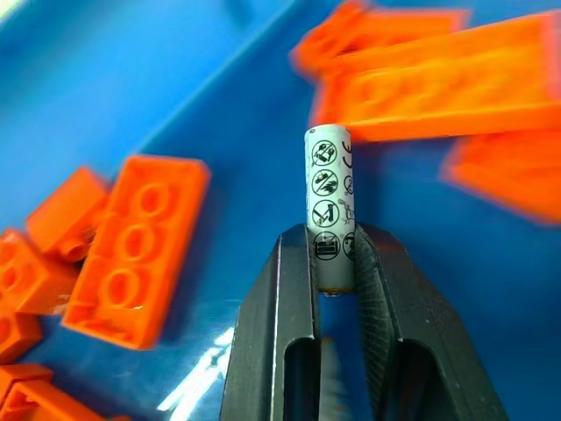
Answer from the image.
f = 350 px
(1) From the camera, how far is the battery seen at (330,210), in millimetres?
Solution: ~93 mm
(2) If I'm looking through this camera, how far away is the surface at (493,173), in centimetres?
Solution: ~9.1 cm
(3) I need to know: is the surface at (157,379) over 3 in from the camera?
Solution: Yes
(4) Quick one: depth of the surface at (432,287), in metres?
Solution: ~0.068 m
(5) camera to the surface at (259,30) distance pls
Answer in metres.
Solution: ~0.139 m
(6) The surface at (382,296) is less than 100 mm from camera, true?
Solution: Yes
